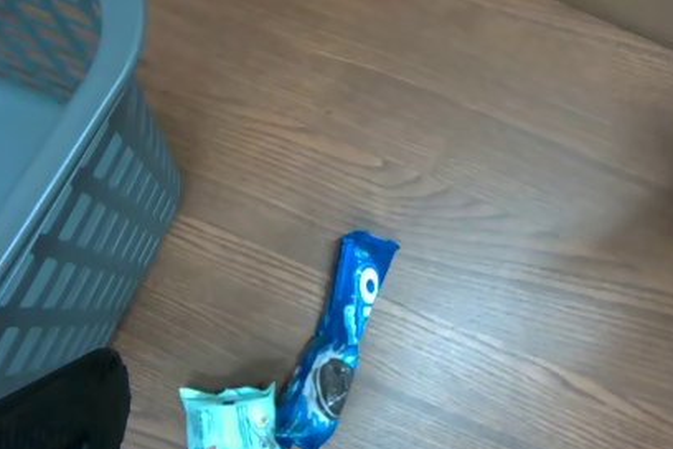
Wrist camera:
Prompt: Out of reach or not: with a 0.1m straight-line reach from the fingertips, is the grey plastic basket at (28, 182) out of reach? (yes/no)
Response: Yes

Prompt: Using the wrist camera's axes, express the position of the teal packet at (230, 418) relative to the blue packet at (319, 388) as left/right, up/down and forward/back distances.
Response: Left 0.066m; down 0.017m; back 0.018m

